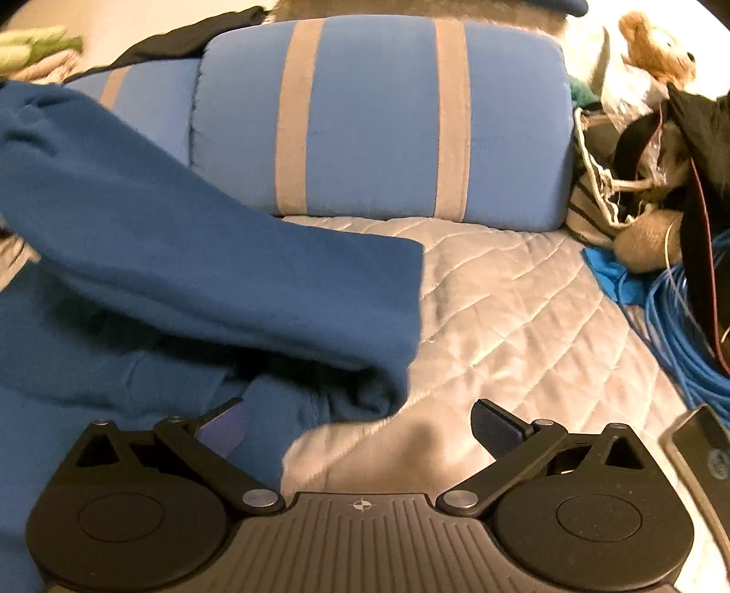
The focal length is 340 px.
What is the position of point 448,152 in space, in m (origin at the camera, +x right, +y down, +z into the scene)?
(0.108, -0.211, 0.388)

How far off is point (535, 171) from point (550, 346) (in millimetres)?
271

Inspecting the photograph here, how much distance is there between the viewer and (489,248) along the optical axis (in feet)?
1.166

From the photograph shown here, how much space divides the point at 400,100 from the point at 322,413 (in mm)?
386

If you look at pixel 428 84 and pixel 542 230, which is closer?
pixel 428 84

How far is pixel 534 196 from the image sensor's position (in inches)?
15.62

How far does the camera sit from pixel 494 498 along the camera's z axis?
0.057 metres

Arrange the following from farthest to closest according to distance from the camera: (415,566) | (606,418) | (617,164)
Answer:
(617,164)
(606,418)
(415,566)

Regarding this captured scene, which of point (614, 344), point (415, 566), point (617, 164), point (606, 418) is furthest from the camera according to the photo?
point (617, 164)

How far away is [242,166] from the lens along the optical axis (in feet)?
1.398

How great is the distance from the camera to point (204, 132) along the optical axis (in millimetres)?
413

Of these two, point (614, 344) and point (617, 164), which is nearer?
point (614, 344)

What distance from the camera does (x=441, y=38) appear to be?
0.339 m

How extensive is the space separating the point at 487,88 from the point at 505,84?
28 mm

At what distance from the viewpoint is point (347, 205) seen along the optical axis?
0.435 meters

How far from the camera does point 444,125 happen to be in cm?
37.5

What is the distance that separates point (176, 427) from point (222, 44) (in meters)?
0.568

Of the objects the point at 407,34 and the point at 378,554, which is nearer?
the point at 378,554

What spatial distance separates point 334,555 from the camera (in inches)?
1.72

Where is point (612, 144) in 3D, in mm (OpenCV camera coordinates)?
(340, -240, 330)

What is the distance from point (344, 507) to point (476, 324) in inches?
8.86

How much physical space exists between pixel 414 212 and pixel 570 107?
28.8 cm

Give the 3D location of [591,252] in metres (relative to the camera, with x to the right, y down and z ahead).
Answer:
(0.289, -0.085, 0.358)
